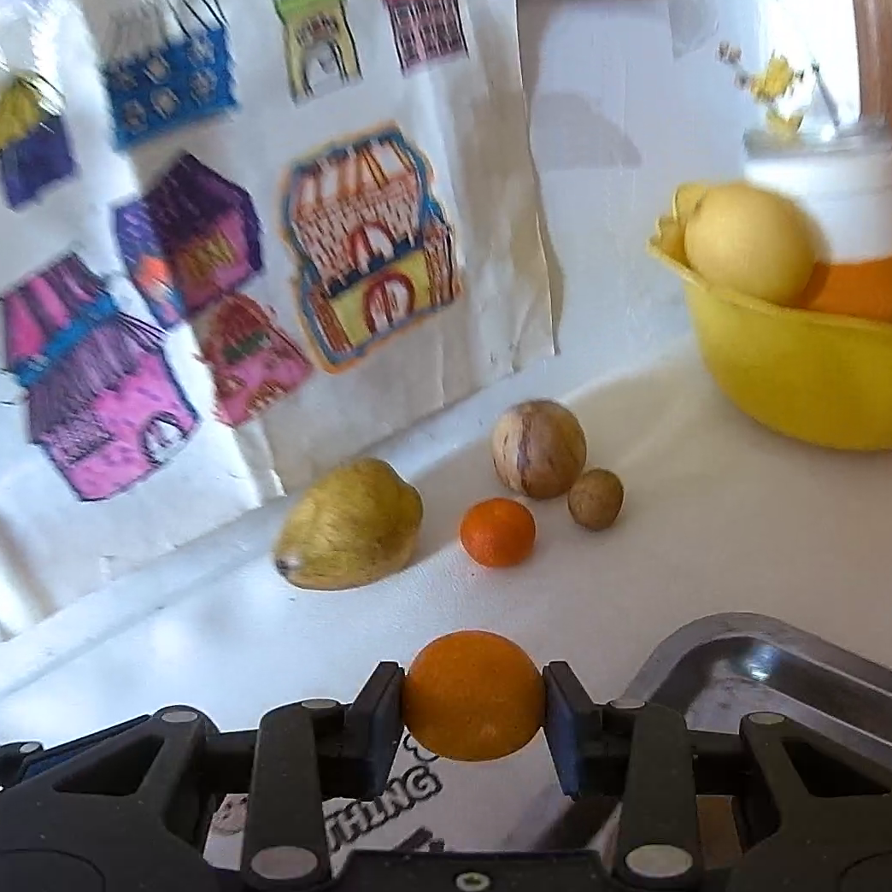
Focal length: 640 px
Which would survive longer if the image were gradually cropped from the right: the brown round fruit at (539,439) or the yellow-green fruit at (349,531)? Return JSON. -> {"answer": "the yellow-green fruit"}
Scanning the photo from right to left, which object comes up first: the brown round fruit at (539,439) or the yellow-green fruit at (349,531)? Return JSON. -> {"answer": "the brown round fruit"}
